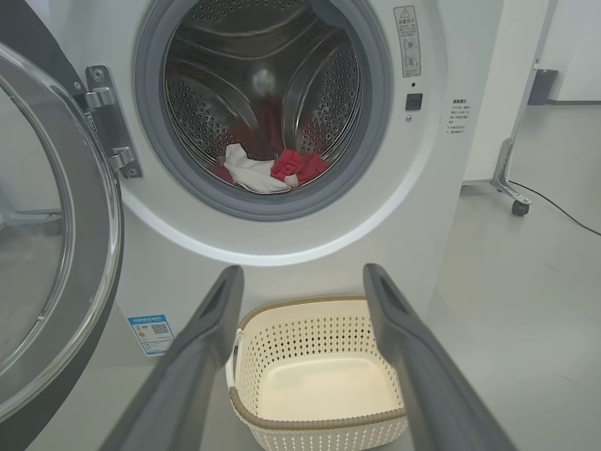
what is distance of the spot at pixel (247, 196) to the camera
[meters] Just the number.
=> 0.470
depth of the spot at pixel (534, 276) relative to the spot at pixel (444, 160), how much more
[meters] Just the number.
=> 0.473
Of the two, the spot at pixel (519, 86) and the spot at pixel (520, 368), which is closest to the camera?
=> spot at pixel (520, 368)
